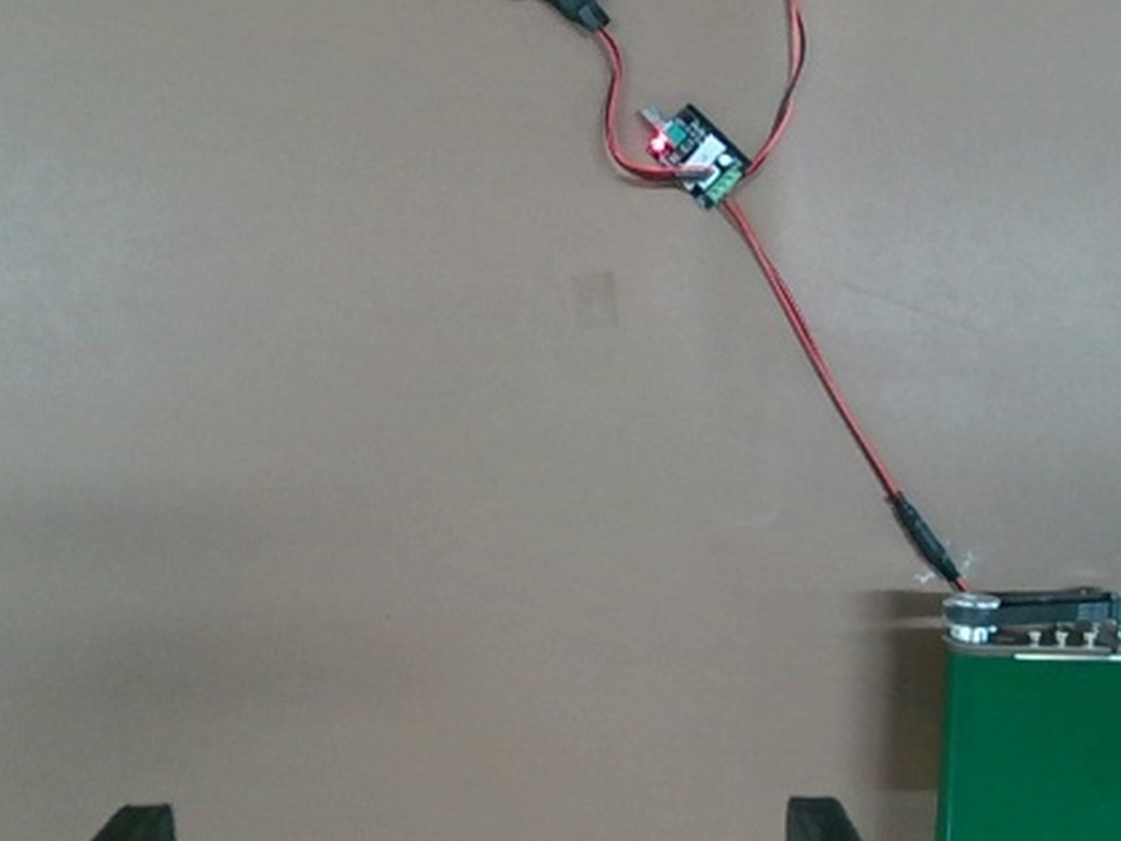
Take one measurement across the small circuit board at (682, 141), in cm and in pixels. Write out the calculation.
Physical span ≈ 6.2 cm
Opposite edges: (650, 111), (731, 188)
Span in the image = √((731 − 650)² + (188 − 111)²) = 112 px
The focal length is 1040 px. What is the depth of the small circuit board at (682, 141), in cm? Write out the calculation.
Depth = focal length × physical span ÷ span in the image = 1040 × 6.2 ÷ 112 = 57.6 cm
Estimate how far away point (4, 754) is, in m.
0.59
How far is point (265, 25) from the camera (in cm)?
56.3
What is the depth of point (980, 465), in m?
0.59
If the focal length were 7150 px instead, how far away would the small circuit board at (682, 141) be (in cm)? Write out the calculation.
Depth = focal length × physical span ÷ span in the image = 7150 × 6.2 ÷ 112 = 395.8 cm
